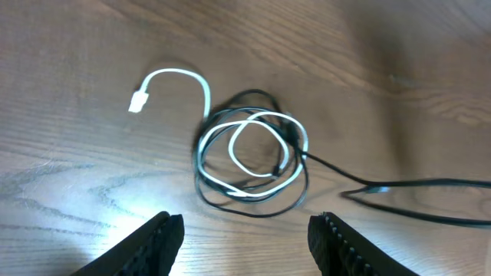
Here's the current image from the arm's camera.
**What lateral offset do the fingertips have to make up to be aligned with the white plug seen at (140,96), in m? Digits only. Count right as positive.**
-0.135

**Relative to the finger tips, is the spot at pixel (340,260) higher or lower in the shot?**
lower

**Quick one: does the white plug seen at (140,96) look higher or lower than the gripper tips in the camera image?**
higher

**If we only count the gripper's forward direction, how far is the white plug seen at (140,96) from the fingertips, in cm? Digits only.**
23.5

